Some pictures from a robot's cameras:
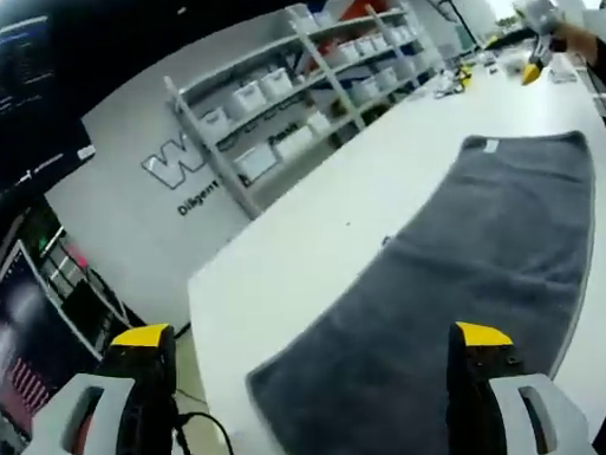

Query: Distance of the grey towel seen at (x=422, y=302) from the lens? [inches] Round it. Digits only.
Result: 12
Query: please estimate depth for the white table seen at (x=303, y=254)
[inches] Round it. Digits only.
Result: 24
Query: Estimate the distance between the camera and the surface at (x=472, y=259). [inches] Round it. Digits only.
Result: 12
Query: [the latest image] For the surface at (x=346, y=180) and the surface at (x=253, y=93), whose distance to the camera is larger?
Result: surface at (x=253, y=93)
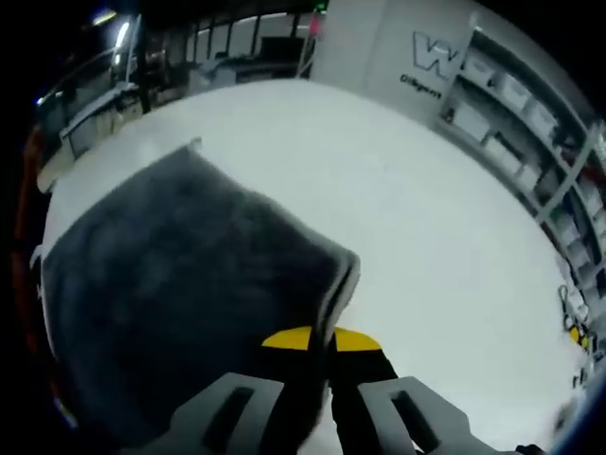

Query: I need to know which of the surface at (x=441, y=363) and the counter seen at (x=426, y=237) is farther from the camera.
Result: counter seen at (x=426, y=237)
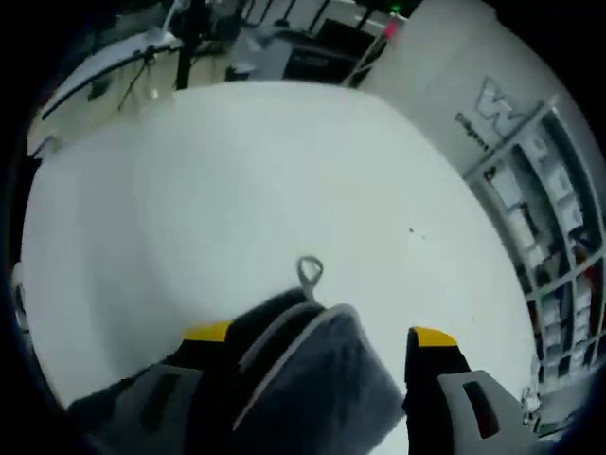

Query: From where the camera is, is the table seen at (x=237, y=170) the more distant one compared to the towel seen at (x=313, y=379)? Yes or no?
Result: Yes.
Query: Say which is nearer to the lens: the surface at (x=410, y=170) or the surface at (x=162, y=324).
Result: surface at (x=162, y=324)
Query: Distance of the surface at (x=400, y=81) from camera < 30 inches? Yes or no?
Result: No.
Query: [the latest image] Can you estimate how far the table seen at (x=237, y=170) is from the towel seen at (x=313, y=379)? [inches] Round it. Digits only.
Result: 9
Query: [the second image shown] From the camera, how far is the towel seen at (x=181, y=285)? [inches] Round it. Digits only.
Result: 5
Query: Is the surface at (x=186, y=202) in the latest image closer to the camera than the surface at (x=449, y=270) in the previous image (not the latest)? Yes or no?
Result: Yes.
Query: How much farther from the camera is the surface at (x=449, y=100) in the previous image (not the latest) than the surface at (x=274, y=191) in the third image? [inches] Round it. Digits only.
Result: 47
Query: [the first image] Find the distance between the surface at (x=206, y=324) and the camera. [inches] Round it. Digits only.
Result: 23
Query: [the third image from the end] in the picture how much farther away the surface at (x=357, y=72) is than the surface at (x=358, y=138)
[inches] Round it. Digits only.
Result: 78
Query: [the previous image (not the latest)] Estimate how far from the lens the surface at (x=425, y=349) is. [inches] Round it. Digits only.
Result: 6
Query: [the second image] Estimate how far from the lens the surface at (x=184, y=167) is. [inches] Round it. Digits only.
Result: 9
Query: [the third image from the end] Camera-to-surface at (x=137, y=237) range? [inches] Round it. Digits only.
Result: 84
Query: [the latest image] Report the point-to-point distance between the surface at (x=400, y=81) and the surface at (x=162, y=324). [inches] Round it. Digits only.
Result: 104
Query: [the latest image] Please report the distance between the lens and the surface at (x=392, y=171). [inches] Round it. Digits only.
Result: 14
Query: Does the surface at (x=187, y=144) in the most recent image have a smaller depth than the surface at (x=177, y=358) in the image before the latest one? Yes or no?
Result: No.
